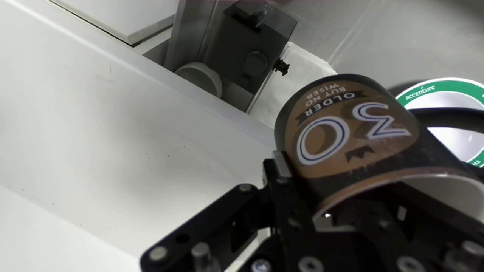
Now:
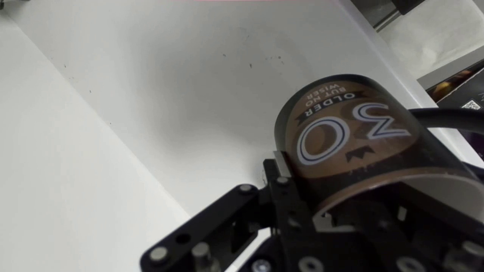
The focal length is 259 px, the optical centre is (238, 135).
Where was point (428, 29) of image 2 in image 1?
[293, 80]
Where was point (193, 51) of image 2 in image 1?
[123, 155]
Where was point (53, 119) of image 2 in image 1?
[25, 243]
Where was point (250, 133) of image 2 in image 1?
[193, 202]
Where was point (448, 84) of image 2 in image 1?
hidden
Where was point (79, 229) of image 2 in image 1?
out of view
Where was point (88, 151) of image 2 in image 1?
[66, 260]
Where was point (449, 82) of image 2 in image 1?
hidden
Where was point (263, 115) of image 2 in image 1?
[195, 186]
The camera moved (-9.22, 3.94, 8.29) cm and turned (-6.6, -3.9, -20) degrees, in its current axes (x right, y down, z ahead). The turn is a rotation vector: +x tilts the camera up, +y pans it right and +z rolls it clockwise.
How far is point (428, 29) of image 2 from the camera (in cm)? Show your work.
Match in image 1: (293, 80)
Lens distortion: small
Without the rotation = (293, 80) rotated by (6.6, 3.9, 20) degrees = (335, 74)
Parallax in x = 335 - 428 = -93 px
Pixels from centre = 335 - 238 = 97 px
Depth = (focal length * move right - pixels from centre * move ahead) / parallax = (259 * (-9.22) - 97 * 8.29) / (-93) = (-2387.98 - 804.13) / (-93) = -3192.11 / (-93) = 34.3 cm
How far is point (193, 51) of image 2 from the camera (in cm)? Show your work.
Match in image 1: (123, 155)
Lens distortion: small
Without the rotation = (123, 155) rotated by (6.6, 3.9, 20) degrees = (148, 89)
Parallax in x = 148 - 193 = -45 px
Pixels from centre = 148 - 238 = -90 px
Depth = (focal length * move right - pixels from centre * move ahead) / parallax = (259 * (-9.22) - (-90) * 8.29) / (-45) = (-2387.98 - (-746.1)) / (-45) = -1641.88 / (-45) = 36.5 cm
